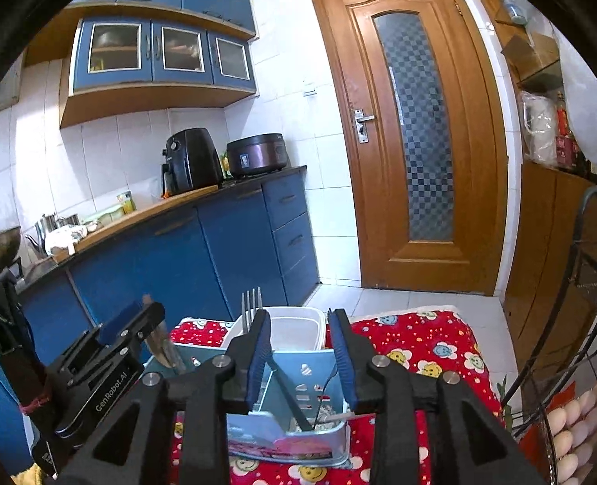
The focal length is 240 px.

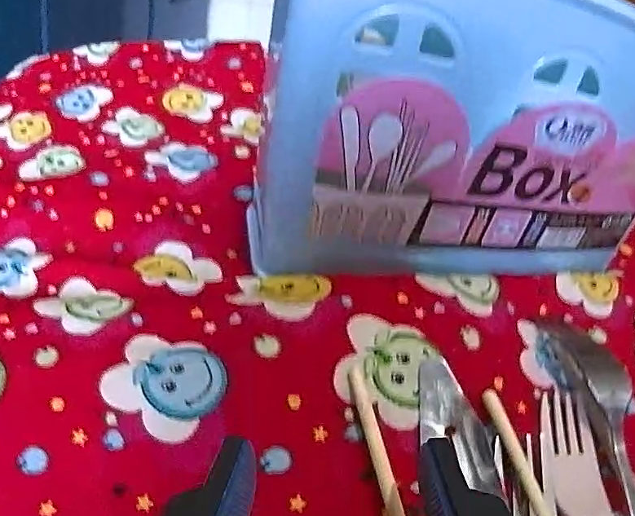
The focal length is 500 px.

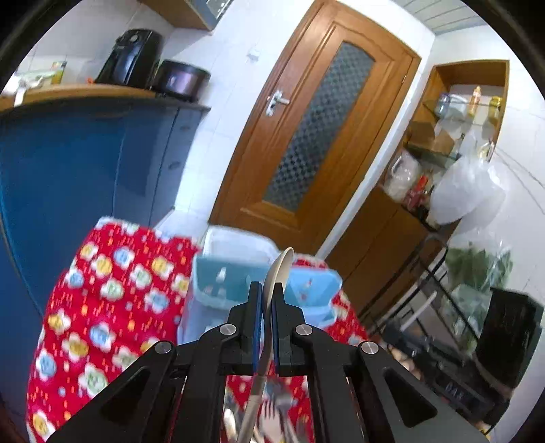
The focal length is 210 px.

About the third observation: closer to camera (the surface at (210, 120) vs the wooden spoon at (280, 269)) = the wooden spoon at (280, 269)
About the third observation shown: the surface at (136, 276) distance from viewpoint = 29 centimetres
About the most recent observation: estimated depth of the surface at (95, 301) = 21 centimetres
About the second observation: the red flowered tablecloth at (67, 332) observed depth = 16 centimetres
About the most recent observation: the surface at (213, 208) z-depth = 146 centimetres
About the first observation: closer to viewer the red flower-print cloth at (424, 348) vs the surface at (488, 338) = the red flower-print cloth at (424, 348)
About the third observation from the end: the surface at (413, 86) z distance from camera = 90 centimetres
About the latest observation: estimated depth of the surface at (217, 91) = 108 centimetres
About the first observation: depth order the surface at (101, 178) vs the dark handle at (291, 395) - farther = the surface at (101, 178)
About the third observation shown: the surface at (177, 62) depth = 73 centimetres
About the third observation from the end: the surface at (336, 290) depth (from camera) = 152 centimetres
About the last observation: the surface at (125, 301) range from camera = 24 centimetres
